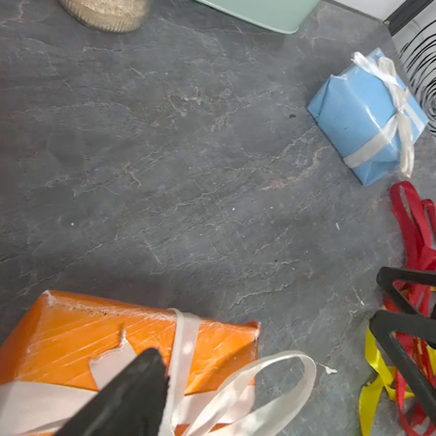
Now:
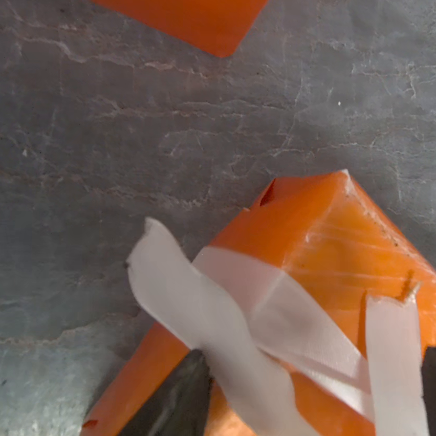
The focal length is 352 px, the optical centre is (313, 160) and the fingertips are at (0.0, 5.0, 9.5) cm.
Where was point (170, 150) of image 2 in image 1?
out of view
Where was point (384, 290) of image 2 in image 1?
[105, 347]
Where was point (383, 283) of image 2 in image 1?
[101, 344]
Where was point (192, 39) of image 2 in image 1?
out of view
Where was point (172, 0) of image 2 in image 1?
out of view
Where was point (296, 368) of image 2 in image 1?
[45, 432]
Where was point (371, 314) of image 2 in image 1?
[95, 368]
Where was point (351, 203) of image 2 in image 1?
[56, 309]
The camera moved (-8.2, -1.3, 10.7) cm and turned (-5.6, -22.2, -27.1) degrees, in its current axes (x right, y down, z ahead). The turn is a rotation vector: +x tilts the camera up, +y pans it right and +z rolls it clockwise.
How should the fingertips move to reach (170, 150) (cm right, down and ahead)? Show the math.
In image 1: out of view, so can't triangulate
Depth by eye ~ 17.0 cm
Right of the camera = (x - centre x) * depth / focal length = (170 - 313) * 17.0 / 352 = -6.9 cm
Down from the camera = (y - centre y) * depth / focal length = (150 - 160) * 17.0 / 352 = -0.5 cm
Offset = (right, down, depth) - fingertips = (-6.9, -0.5, 17.0) - (0.0, 5.0, 9.5) = (-6.9, -5.5, 7.5) cm
Between the fingers? no
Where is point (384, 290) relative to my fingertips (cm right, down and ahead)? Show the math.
In image 1: (105, 347)
Lens distortion: small
Corrected for the turn = (105, 347) rotated by (5.6, 22.2, 27.1) degrees = (219, 216)
Shift in x = 219 - 384 = -165 px
Pixels from centre = 219 - 313 = -94 px
Depth = (focal length * move right - pixels from centre * move ahead) / shift = (352 * (-8.2) - (-94) * 10.7) / (-165) = (-2886.4 - (-1005.8)) / (-165) = -1880.6 / (-165) = 11.4 cm
Right of the camera ~ 2.3 cm
Down from the camera ~ 3.9 cm
Offset = (right, down, depth) - fingertips = (2.3, 3.9, 11.4) - (0.0, 5.0, 9.5) = (2.3, -1.1, 1.9) cm
Between the fingers? no
